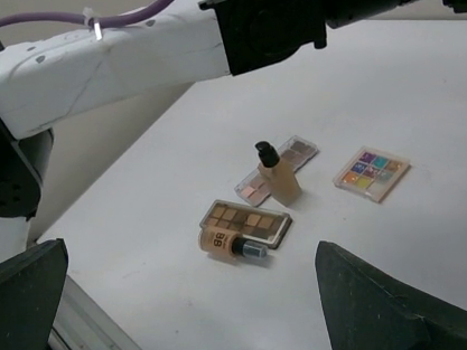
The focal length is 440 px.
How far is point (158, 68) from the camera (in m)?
0.317
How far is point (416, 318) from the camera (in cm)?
8.3
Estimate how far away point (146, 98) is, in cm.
96.0
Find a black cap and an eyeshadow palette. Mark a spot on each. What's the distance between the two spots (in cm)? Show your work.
Black cap: at (269, 157), depth ≈ 55.9 cm
Eyeshadow palette: at (373, 171), depth ≈ 57.0 cm
Difference across the image ≈ 13.9 cm
Depth difference = 57.0 − 55.9 = 1.1 cm
Distance = √(difference across the image² + depth difference²) = √(13.9² + 1.1²) = 13.9 cm
